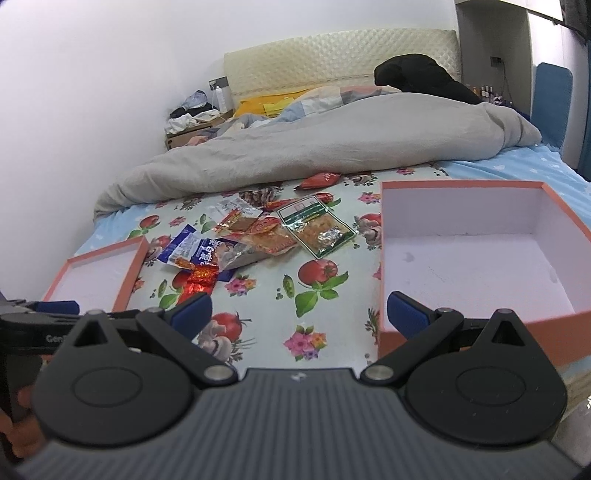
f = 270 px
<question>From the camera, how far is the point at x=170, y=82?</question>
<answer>1.82 m.</answer>
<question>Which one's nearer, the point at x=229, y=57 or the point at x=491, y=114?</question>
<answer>The point at x=491, y=114.</answer>
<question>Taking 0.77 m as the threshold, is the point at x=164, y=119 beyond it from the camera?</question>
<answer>Yes.</answer>
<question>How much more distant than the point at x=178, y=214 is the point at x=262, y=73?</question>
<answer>1.07 m.</answer>
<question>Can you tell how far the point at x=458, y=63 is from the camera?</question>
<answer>1.52 m.</answer>
